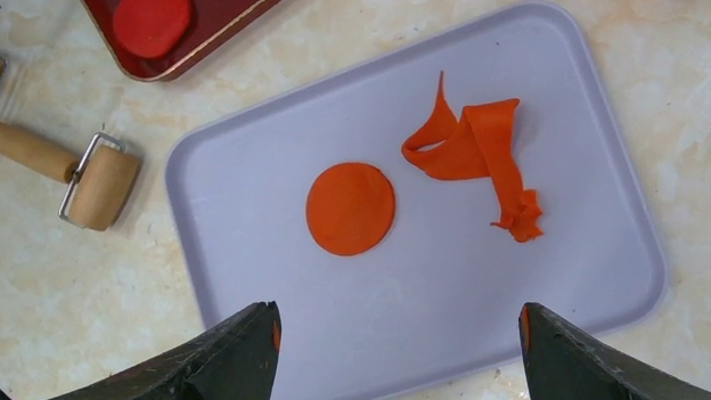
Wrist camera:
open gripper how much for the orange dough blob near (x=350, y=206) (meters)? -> Approximately 0.064 m
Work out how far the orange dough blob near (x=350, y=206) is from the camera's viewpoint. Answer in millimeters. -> Approximately 342 mm
